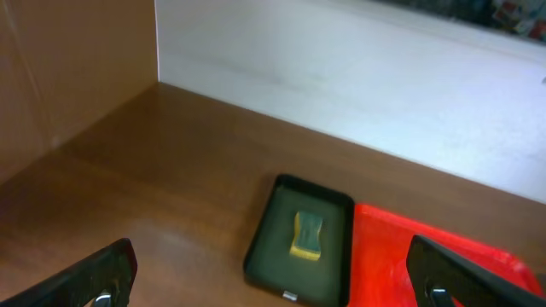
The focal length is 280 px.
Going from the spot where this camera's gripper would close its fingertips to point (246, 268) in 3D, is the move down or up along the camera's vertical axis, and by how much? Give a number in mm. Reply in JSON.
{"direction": "down", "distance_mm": 170}

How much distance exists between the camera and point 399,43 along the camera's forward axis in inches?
27.19

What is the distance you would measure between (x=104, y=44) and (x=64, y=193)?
0.370 m

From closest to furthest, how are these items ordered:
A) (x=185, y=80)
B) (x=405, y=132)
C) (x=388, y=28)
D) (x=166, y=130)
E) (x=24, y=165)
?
1. (x=24, y=165)
2. (x=388, y=28)
3. (x=166, y=130)
4. (x=405, y=132)
5. (x=185, y=80)

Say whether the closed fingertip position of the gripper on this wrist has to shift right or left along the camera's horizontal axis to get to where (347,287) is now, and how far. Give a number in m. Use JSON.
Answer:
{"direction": "right", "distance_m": 0.132}

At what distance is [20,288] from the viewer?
15.96 inches

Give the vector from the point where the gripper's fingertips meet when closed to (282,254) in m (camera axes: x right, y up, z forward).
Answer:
(0.018, -0.159, 0.436)

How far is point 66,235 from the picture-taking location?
478mm

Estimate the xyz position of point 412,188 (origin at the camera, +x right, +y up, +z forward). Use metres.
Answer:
(0.386, -0.097, 0.769)

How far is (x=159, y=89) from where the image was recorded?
0.903 meters

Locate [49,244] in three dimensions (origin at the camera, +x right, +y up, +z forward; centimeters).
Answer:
(-37.8, -15.2, 46.1)

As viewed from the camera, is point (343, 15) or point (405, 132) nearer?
point (343, 15)

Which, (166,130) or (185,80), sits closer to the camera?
(166,130)

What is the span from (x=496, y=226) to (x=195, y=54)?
97.4 cm

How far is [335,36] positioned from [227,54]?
0.318 m

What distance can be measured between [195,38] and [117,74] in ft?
0.797

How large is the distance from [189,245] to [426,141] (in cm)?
72.0

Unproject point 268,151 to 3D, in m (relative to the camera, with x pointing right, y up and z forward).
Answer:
(-0.016, 0.008, 0.767)

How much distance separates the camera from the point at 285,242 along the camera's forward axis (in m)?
0.552

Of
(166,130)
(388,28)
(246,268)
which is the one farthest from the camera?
(166,130)

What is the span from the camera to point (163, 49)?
0.870m

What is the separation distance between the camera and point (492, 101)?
71.4 centimetres

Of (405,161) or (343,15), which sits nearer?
(343,15)

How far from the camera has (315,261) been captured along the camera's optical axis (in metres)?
0.534

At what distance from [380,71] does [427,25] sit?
0.482 feet

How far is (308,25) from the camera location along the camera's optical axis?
719mm

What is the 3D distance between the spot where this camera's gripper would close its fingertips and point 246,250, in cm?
46.0
